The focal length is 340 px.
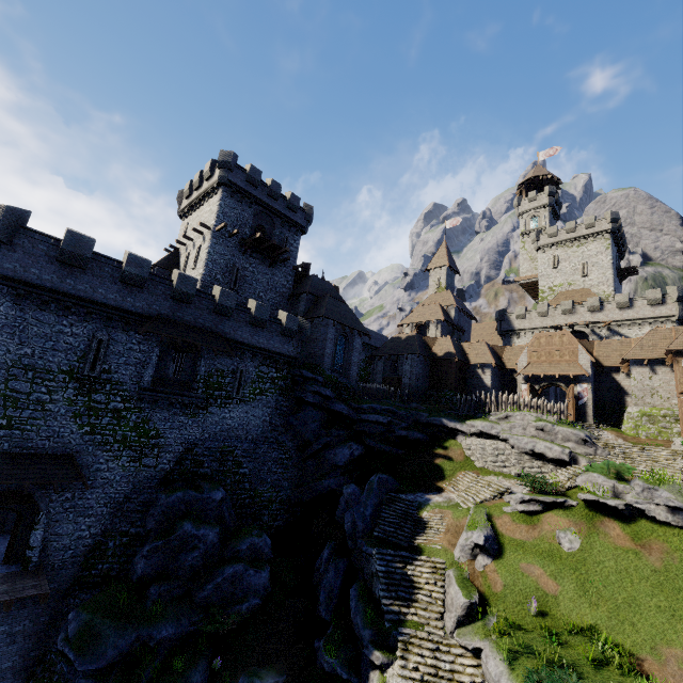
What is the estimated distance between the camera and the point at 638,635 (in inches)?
539

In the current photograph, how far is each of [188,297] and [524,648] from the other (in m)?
25.1

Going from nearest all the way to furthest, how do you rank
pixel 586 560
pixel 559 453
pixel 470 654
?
pixel 470 654 → pixel 586 560 → pixel 559 453

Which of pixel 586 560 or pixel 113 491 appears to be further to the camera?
pixel 113 491

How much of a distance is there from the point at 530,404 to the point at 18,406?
35843 millimetres

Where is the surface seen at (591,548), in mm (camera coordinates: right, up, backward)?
(12721, -10497, -17359)

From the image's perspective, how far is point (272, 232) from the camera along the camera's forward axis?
36500mm

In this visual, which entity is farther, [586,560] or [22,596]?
[586,560]

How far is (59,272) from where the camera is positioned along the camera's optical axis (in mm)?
18609

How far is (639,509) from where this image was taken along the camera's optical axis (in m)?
17.6

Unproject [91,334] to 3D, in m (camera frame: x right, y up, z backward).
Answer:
(-14.47, 0.40, -19.75)

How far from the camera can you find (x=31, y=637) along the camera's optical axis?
17016 mm

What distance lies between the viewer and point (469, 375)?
4016cm

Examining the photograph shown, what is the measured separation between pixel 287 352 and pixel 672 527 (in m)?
25.7

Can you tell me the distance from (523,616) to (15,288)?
96.5 feet

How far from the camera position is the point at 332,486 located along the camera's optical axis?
27391 millimetres

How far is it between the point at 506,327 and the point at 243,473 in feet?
147

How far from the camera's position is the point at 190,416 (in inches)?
922

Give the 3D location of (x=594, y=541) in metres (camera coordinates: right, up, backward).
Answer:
(13.01, -10.27, -17.53)

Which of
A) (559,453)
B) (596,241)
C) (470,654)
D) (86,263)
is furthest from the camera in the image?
(596,241)

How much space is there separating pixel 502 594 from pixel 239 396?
65.3 feet

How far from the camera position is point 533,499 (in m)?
20.1

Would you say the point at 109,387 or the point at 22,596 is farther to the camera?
the point at 109,387
